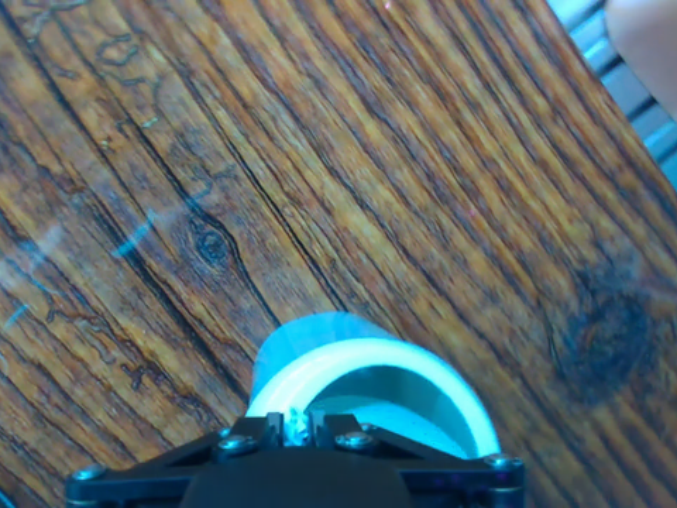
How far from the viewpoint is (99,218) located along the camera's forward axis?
0.414 m

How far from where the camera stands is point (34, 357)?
1.383 feet

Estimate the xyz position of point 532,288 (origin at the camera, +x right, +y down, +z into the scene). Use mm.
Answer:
(141, 25, 472)

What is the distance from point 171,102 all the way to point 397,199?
6.55 inches

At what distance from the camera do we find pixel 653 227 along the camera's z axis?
482mm

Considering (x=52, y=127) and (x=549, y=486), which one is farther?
(x=549, y=486)

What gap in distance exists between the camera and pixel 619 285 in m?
0.483

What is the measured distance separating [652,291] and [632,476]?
144 mm

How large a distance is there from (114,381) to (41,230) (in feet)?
0.368

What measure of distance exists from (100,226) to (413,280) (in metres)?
0.218

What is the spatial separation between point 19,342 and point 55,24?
208 mm

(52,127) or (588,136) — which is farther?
(588,136)

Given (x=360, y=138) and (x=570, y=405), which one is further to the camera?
(x=570, y=405)

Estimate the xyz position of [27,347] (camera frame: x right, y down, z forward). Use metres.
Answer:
(-0.208, 0.063, 0.420)

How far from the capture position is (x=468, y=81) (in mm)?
446

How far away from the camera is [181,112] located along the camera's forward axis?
16.35 inches

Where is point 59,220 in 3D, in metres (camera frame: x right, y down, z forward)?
(-0.183, -0.022, 0.411)

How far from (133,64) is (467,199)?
0.244 meters

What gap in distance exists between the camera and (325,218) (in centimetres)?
44.1

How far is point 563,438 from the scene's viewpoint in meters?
0.491

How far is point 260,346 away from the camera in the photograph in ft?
1.456
